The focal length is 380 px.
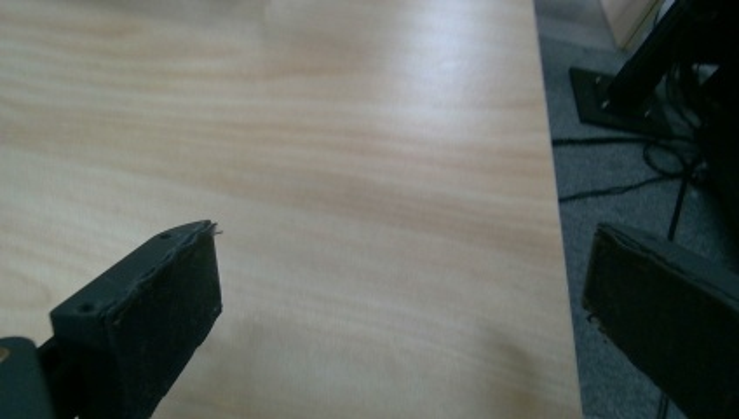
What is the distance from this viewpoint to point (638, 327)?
0.07m

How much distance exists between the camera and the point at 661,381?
71 millimetres

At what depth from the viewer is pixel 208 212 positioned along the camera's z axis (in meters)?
0.17

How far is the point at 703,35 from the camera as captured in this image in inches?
42.73

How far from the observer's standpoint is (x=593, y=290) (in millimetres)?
86

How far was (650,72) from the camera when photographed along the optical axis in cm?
121.2

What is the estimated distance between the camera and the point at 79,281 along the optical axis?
0.476 feet

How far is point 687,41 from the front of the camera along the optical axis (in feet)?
3.64
